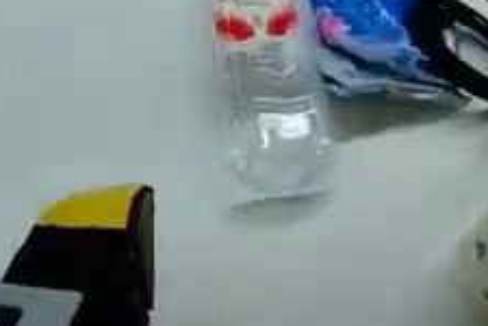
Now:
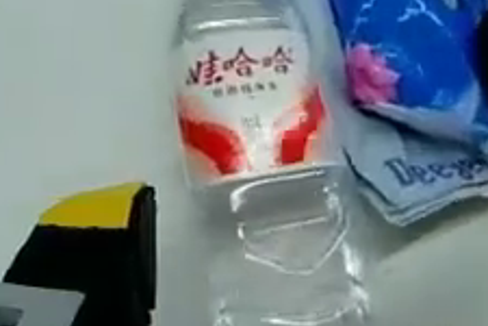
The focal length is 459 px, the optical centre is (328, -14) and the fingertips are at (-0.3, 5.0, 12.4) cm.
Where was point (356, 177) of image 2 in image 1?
[323, 77]
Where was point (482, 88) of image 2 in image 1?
[411, 37]
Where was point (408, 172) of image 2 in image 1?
[357, 76]
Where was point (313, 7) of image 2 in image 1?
out of view
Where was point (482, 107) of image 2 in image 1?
[410, 46]
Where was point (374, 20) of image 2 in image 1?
[337, 1]
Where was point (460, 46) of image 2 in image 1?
[396, 16]
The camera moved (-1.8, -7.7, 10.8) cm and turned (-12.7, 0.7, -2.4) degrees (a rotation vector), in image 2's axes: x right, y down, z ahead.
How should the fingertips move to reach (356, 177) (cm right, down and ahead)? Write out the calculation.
In image 1: (323, 77)
Lens distortion: large, but it has little effect on this depth
With the camera's turn undone = (323, 77) rotated by (12.7, -0.7, 2.4) degrees = (316, -26)
Disparity in y = -26 - 177 = -203 px
Pixels from centre = -26 - (-14) = -12 px
Depth = (focal length * move down - pixels from centre * move ahead) / disparity = (459 * (-7.7) - (-12) * 10.8) / (-203) = (-3534.3 - (-129.6)) / (-203) = -3404.7 / (-203) = 16.8 cm
Right of the camera ~ 1.1 cm
Down from the camera ~ 7.4 cm
From the fingertips = (right, down, depth) - fingertips = (1.1, 7.4, 16.8) - (-0.3, 5.0, 12.4) = (1.4, 2.4, 4.4) cm
Would the fingertips close on that exact spot? no
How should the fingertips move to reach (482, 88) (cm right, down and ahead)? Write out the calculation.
In image 1: (411, 37)
Lens distortion: large, but it has little effect on this depth
With the camera's turn undone = (411, 37) rotated by (12.7, -0.7, 2.4) degrees = (405, -62)
Disparity in y = -62 - 88 = -150 px
Pixels from centre = -62 - (-14) = -48 px
Depth = (focal length * move down - pixels from centre * move ahead) / disparity = (459 * (-7.7) - (-48) * 10.8) / (-150) = (-3534.3 - (-518.4)) / (-150) = -3015.9 / (-150) = 20.1 cm
Right of the camera ~ 7.1 cm
Down from the camera ~ 4.7 cm
From the fingertips = (right, down, depth) - fingertips = (7.1, 4.7, 20.1) - (-0.3, 5.0, 12.4) = (7.4, -0.3, 7.7) cm
Would the fingertips close on that exact spot? no
